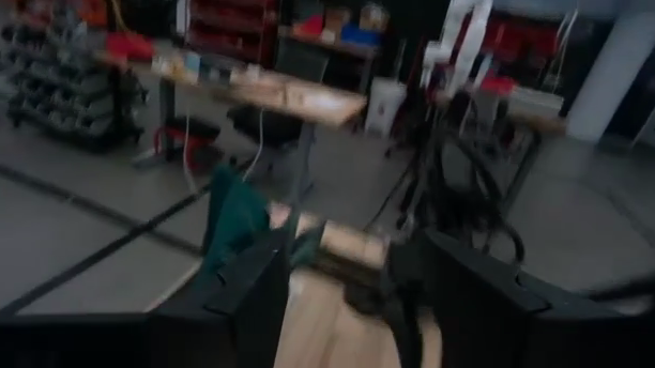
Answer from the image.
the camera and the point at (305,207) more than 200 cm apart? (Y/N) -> Y
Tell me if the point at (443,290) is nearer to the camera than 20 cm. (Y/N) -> Y
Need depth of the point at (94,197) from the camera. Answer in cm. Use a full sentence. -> The distance between the lens and the point at (94,197) is 245.6 cm.
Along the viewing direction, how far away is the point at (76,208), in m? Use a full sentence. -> The camera is separated from the point at (76,208) by 2.301 m.
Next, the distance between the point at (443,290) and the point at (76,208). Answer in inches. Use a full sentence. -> The straight-line distance between the point at (443,290) and the point at (76,208) is 110.6 in.
